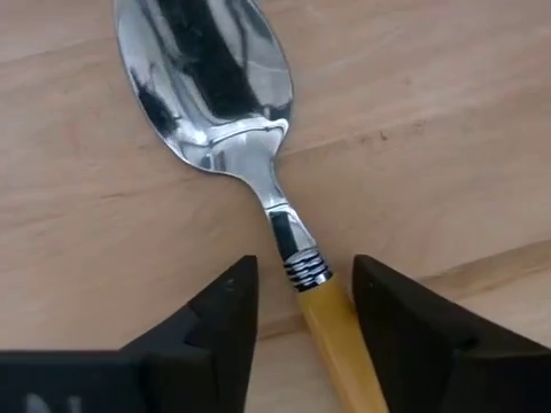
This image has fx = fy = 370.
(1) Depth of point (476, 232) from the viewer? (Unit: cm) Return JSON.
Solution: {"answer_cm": 11.5}
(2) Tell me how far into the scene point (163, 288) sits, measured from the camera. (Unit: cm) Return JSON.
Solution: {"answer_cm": 10.5}
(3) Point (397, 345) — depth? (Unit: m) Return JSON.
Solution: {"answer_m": 0.075}
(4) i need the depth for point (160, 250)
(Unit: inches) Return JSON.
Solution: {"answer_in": 4.1}
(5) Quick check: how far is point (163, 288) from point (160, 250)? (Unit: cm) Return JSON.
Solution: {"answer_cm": 1.1}
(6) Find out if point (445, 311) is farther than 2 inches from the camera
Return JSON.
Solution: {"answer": true}
